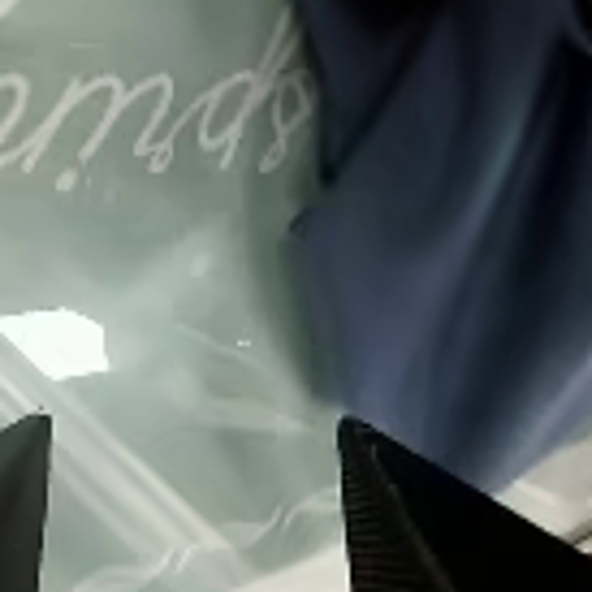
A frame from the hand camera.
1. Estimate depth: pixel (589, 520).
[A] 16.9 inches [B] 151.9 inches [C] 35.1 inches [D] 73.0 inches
[A] 16.9 inches
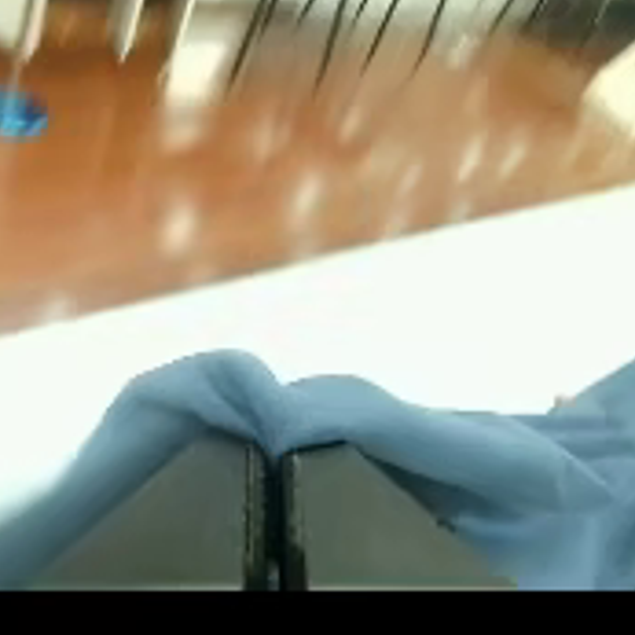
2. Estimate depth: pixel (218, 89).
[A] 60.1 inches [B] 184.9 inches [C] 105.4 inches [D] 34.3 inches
[A] 60.1 inches
